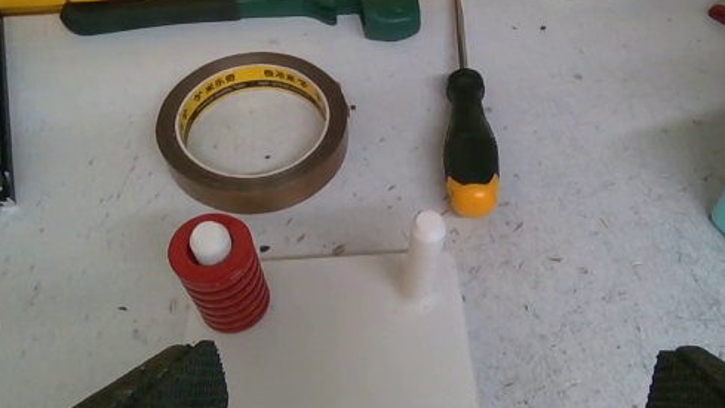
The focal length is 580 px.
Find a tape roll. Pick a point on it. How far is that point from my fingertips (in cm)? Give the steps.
Where the fingertips would meet: pixel (443, 381), depth ~ 9.5 cm
Tape roll: pixel (292, 184), depth ~ 28.8 cm
Ahead = object depth - fingertip depth = 28.8 - 9.5 = 19.3 cm
Right of the fingertips ~ -7.3 cm
Down from the fingertips ~ -3.0 cm
Distance = sqrt(ahead**2 + right**2 + down**2) = sqrt(19.3**2 + (-7.3)**2 + (-3.0)**2) = 20.9 cm
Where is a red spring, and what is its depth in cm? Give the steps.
Position in the image: (227, 290)
Edge pixels: (187, 289), (256, 255)
Span in pixels = sqrt((256 - 187)**2 + (289 - 255)**2) = 77 px
Actual span ~ 2.7 cm
Depth = focal length * actual span / span in pixels = 580 * 2.7 / 77 = 20.3 cm
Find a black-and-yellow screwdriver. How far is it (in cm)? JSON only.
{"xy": [470, 155], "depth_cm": 29.7}
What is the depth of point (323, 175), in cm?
30.2
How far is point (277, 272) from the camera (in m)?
0.264
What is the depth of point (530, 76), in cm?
37.6
